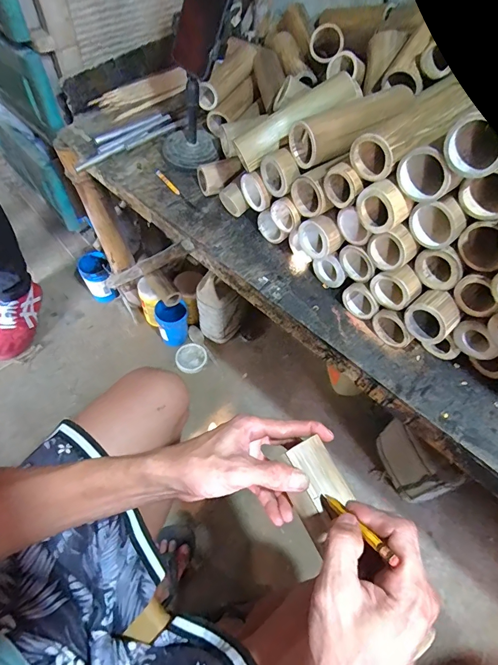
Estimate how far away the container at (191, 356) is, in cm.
110.1
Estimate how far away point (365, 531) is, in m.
0.289
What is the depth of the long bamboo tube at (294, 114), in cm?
53.8
